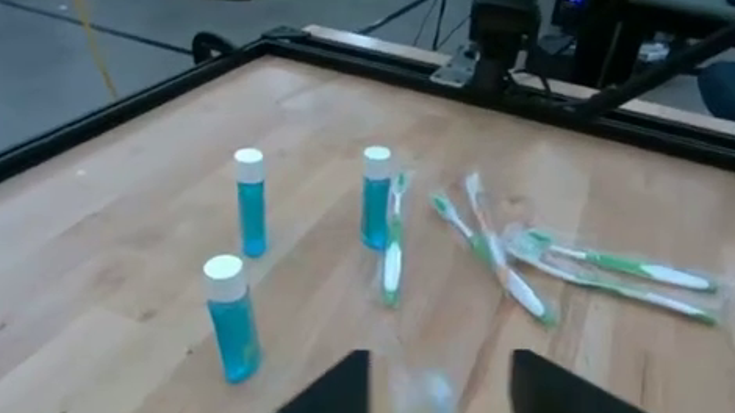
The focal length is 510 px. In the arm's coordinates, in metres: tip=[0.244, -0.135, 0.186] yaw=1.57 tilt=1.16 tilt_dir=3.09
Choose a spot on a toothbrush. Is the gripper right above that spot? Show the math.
Toothbrush: at (649, 271)
Going straight down, the gripper lands: below the picture
Offset right in the picture ≈ 0.252 m
Offset up in the picture ≈ 0.274 m
Picture right, in the arm's axes = (cos(yaw), sin(yaw)) = (cos(1.57), sin(1.57)) = (0.001, 1.000)
Picture up, in the arm's axes = (-sin(yaw), cos(yaw)) = (-1.000, 0.001)
Move = offset right · picture right + offset up · picture up = 0.252 · (0.001, 1.000) + 0.274 · (-1.000, 0.001) = (-0.274, 0.252) m
Target = tip + move = (0.244, -0.135) + (-0.274, 0.252) = (-0.030, 0.117) m
Length of the move = √((-0.274)² + 0.252²) = 0.372 m
Lined up (within 0.02 m)? 0.372 ≥ 0.02, so no
